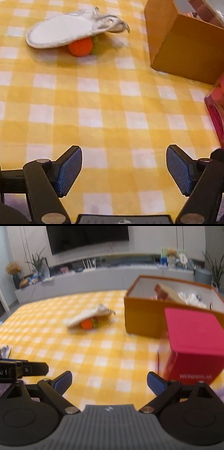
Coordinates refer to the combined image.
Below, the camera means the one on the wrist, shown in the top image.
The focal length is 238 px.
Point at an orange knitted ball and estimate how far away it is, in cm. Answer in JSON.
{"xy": [81, 47], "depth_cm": 33.9}
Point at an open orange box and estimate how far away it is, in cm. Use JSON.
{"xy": [186, 47], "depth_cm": 35.1}
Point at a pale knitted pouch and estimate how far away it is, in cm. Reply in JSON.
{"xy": [66, 31], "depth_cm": 34.2}
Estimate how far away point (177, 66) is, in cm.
38.0
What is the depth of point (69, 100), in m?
0.296
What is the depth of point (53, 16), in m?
0.387
